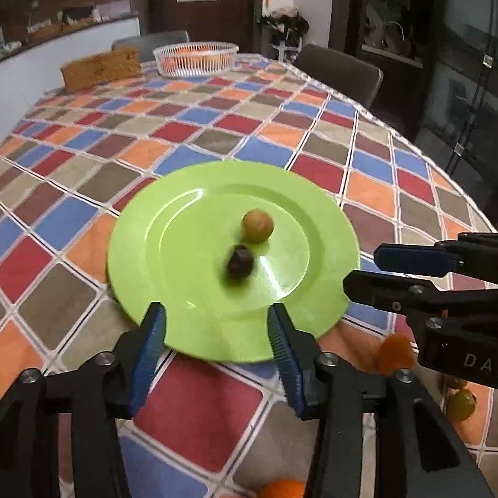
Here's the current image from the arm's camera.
Q1. depth of the green plate at 175,237
A1. 24.1 centimeters

Q2. Can you estimate how wide the brown fruit at 259,225 actually is?
A2. 2.7 centimeters

Q3. Find the depth of the wicker box at 122,63.
A3. 65.1 centimeters

